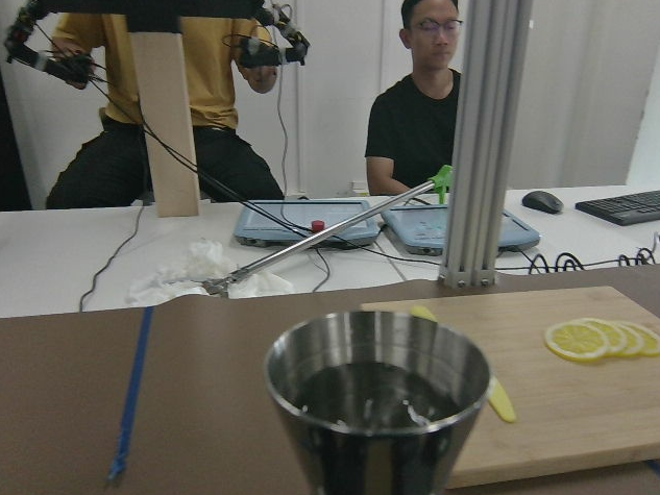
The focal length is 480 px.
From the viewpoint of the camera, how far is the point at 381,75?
2428 mm

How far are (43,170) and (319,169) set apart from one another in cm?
129.9

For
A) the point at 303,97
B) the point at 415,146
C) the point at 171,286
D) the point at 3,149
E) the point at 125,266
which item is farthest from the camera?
the point at 303,97

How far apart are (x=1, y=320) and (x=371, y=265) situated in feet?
1.962

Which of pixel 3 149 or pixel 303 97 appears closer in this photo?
pixel 3 149

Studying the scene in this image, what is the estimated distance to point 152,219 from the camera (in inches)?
44.11

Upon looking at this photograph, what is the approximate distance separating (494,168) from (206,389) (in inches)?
15.52

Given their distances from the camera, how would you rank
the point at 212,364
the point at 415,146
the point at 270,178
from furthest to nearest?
the point at 415,146, the point at 270,178, the point at 212,364

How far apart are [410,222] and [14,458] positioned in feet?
2.756

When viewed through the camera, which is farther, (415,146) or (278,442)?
(415,146)

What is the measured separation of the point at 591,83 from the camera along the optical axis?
2.327 metres

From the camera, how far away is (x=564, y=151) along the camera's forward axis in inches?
98.49

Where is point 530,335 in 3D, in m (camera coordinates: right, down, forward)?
(0.207, 0.091, 0.501)

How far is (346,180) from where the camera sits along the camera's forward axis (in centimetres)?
261.1

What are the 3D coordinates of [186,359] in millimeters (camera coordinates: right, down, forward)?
(-142, 110, 477)

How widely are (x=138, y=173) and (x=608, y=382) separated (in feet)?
4.058

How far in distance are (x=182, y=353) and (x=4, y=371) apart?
0.161 meters

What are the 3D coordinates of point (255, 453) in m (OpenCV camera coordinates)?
(-0.057, 0.159, 0.372)

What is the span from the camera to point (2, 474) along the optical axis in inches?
13.65

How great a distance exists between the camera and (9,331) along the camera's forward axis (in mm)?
509

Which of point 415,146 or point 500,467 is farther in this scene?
point 415,146

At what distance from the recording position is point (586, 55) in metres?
2.316

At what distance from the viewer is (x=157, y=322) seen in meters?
0.535
